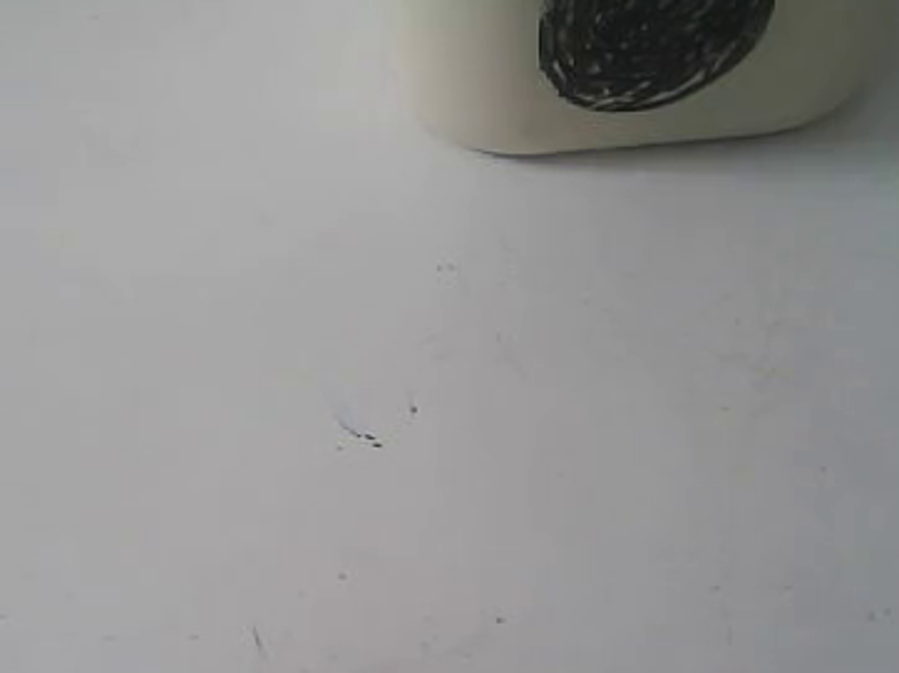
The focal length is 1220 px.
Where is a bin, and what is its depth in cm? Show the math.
Location: (654, 78)
Edges: (401, 52), (875, 52)
Span in the image = 875 - 401 = 474 px
Physical span ≈ 14.9 cm
Depth = focal length · physical span / span in the image = 1220 · 14.9 / 474 = 38.4 cm
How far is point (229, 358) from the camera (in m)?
0.352
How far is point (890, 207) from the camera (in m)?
0.380
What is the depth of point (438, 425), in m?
0.326
